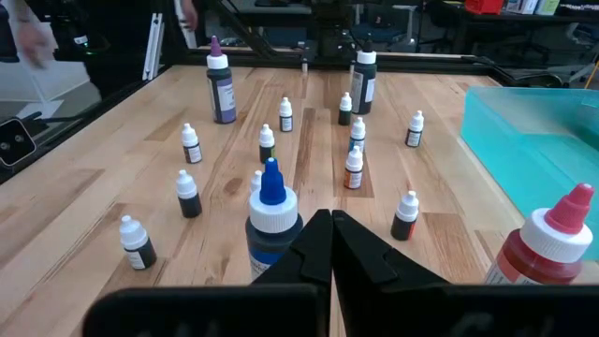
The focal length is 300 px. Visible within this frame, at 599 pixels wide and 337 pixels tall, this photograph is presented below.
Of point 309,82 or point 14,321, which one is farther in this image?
point 309,82

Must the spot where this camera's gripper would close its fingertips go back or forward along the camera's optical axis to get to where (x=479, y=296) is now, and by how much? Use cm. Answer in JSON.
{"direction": "back", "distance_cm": 7.4}

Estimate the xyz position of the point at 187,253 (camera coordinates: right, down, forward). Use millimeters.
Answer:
(-100, 71, 259)

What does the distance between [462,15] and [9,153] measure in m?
2.684

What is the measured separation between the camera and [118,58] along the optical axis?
0.724 meters

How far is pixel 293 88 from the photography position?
596 mm

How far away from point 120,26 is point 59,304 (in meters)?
0.710

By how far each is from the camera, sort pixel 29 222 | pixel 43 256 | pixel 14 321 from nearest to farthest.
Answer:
pixel 14 321, pixel 43 256, pixel 29 222

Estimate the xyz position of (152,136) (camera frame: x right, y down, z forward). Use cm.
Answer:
(-21.5, -4.8, 42.7)

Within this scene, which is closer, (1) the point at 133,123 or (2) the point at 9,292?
(2) the point at 9,292

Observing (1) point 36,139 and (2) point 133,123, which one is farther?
(2) point 133,123

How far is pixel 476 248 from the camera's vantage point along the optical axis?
270mm

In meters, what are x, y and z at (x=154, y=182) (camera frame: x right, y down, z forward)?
(-0.168, 0.013, 0.340)

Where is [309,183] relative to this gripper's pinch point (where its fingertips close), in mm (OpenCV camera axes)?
(-5, -4, 236)

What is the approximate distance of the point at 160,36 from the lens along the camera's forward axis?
0.651 m

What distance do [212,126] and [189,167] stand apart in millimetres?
108

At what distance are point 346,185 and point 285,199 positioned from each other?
0.174 m

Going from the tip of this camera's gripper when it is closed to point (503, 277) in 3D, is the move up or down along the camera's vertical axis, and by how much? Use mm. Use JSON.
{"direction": "down", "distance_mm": 44}

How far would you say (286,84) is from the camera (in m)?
0.611

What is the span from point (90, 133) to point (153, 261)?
287 millimetres

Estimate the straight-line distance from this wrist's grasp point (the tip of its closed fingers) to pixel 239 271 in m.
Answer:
0.164

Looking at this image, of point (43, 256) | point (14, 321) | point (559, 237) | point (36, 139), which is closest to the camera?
point (559, 237)

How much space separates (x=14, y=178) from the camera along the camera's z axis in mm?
341

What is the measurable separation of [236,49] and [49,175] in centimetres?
52.8

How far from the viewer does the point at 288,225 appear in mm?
172

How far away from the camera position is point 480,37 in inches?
96.30

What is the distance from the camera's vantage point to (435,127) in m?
0.467
